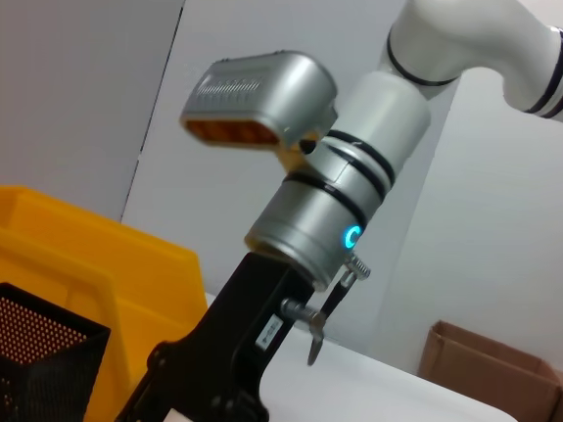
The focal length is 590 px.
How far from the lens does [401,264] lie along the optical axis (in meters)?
2.672

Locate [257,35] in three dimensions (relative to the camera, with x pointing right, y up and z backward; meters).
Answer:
(-0.034, 0.247, -0.839)

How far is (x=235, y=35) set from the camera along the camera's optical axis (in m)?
0.845

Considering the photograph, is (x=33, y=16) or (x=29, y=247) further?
(x=33, y=16)

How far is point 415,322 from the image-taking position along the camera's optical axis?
267.4 cm

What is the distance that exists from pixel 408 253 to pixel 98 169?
2059mm

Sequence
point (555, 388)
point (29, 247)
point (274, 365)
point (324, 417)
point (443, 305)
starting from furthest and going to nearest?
point (443, 305) > point (555, 388) > point (274, 365) > point (324, 417) > point (29, 247)

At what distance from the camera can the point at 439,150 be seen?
8.536 feet

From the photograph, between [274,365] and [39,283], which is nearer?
[39,283]

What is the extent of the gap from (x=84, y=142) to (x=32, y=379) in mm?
514

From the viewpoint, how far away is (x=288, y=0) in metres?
0.830

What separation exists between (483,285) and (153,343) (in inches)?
92.07

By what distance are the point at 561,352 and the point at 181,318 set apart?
8.162 feet

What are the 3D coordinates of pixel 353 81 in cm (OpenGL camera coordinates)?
(9.9, 17.7, -81.6)

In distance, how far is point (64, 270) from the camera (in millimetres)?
382

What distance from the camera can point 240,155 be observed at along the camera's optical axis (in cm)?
84.8

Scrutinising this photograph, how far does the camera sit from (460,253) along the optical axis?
8.604 ft
